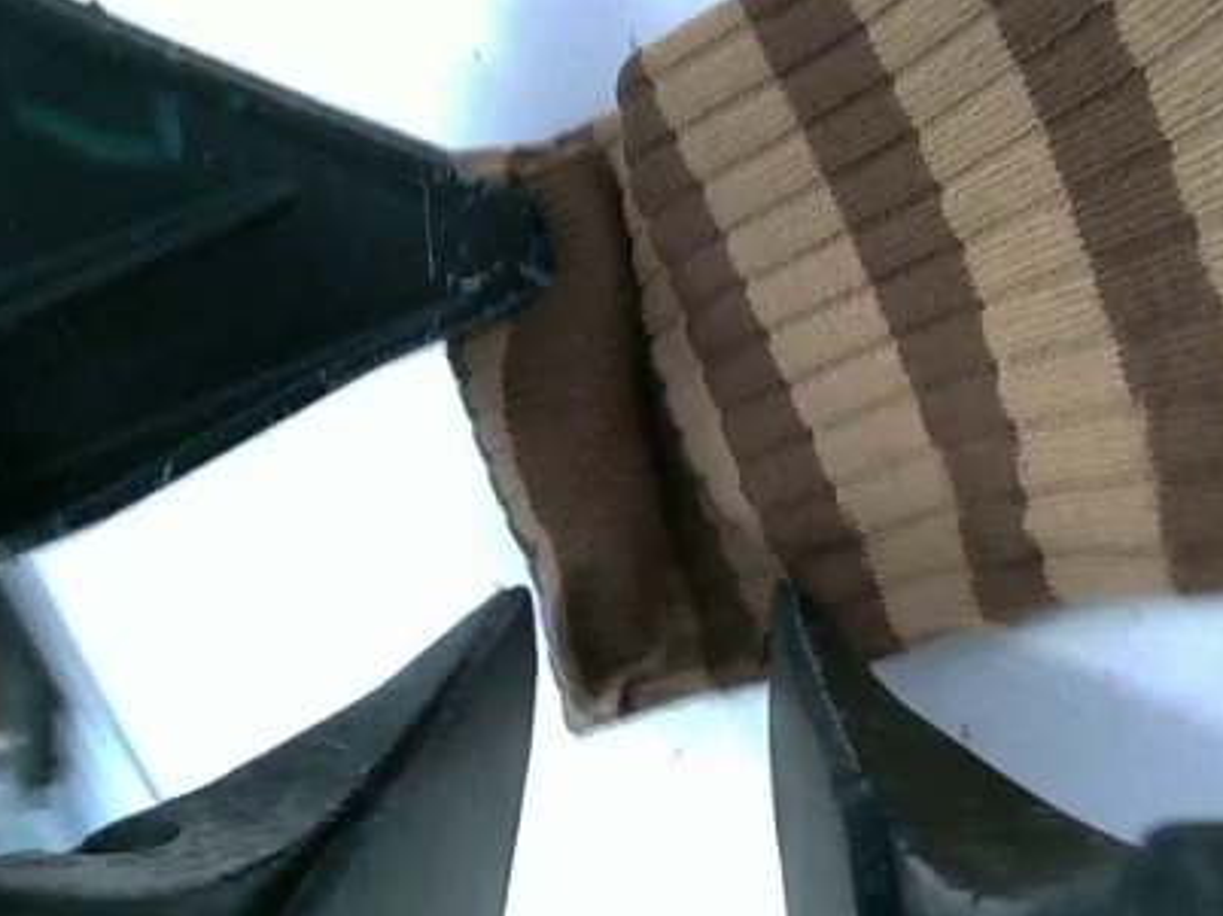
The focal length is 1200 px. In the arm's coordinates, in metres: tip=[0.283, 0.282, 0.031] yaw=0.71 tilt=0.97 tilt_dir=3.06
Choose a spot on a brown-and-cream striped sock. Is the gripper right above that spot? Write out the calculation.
Brown-and-cream striped sock: at (1136, 220)
Going straight down, the gripper lands at: (713, 600)
Offset right in the image ≈ 0.056 m
Offset up in the image ≈ 0.050 m
Image right, in the arm's axes = (cos(yaw), sin(yaw)) = (cos(0.71), sin(0.71)) = (0.758, 0.652)
Image up, in the arm's axes = (-sin(yaw), cos(yaw)) = (-0.652, 0.758)
Move = offset right · image right + offset up · image up = 0.056 · (0.758, 0.652) + 0.050 · (-0.652, 0.758) = (0.010, 0.074) m
New position = tip + move = (0.283, 0.282) + (0.010, 0.074) = (0.293, 0.356) m
Distance to move = √(0.010² + 0.074²) = 0.075 m
Lined up (within 0.02 m)? 0.075 ≥ 0.02, so no
